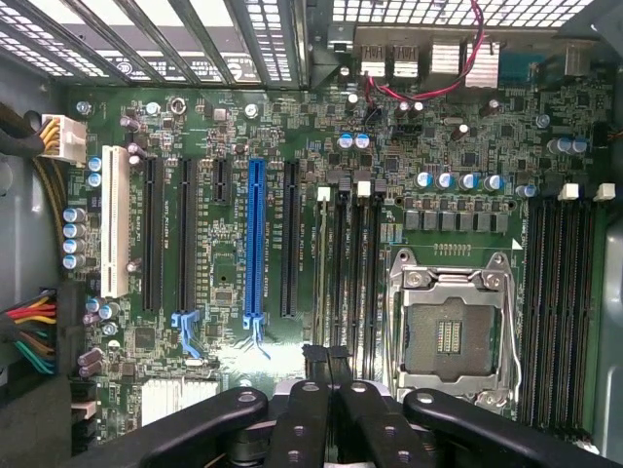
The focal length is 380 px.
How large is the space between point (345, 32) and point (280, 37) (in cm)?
4.9

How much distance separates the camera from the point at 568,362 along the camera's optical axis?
9.01 inches

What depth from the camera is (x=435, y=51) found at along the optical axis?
19.6 centimetres

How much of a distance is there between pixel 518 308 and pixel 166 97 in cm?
24.5

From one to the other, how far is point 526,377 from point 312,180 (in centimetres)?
17.3

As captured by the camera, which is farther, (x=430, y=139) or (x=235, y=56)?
(x=430, y=139)

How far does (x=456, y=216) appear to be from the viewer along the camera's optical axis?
225 millimetres

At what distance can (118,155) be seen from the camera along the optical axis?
21.5cm

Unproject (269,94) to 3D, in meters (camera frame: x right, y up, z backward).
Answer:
(-0.025, 0.085, -0.226)

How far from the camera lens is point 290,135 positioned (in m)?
0.227

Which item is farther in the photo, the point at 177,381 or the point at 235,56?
the point at 177,381

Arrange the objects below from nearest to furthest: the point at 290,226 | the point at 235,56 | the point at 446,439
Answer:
the point at 446,439 < the point at 235,56 < the point at 290,226

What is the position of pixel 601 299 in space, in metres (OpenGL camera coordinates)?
(0.175, -0.037, -0.228)

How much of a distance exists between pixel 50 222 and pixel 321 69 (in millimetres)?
184

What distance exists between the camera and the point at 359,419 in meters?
0.090

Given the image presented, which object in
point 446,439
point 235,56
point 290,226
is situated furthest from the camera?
point 290,226

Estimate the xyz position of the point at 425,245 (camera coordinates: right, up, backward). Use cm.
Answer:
(6.8, -0.4, -22.8)

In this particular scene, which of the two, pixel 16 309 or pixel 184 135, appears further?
pixel 184 135

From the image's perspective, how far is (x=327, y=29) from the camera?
194mm

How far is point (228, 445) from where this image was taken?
3.74 inches

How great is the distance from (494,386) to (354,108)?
18.4 centimetres

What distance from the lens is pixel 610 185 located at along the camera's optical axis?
0.207 m

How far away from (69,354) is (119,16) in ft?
0.589
